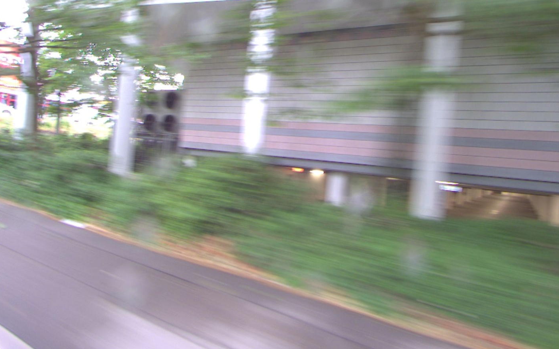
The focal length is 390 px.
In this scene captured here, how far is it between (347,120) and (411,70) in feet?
4.39

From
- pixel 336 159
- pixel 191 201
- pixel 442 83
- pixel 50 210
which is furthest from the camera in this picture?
pixel 336 159

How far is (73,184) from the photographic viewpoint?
689 cm

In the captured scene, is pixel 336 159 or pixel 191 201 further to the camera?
pixel 336 159

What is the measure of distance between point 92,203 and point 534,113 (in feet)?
35.9

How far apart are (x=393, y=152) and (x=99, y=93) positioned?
20.2m

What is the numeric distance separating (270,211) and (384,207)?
1638 millimetres

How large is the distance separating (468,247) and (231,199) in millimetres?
3023

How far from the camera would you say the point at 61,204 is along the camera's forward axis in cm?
650

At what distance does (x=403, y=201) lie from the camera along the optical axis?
4921 mm

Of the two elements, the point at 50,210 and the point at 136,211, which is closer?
the point at 136,211

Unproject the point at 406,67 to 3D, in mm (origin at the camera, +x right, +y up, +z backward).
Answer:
(1159, 939, -3557)

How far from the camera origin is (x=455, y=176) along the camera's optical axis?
11.5 meters

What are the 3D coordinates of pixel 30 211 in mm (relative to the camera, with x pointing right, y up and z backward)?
(-4174, -589, -6663)

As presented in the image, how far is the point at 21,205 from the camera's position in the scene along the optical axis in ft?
22.6

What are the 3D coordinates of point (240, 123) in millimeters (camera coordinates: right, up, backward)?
(-1557, 1970, -15653)

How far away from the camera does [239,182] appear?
221 inches

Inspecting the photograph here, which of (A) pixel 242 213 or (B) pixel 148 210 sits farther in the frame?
(B) pixel 148 210

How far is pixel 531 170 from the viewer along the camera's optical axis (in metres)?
10.4

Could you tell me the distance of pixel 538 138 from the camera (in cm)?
1036

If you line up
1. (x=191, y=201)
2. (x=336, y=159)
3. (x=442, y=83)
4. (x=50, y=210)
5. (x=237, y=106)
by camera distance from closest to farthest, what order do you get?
(x=442, y=83)
(x=191, y=201)
(x=50, y=210)
(x=336, y=159)
(x=237, y=106)

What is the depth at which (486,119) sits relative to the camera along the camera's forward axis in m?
11.0

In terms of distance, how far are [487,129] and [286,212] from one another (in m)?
7.84
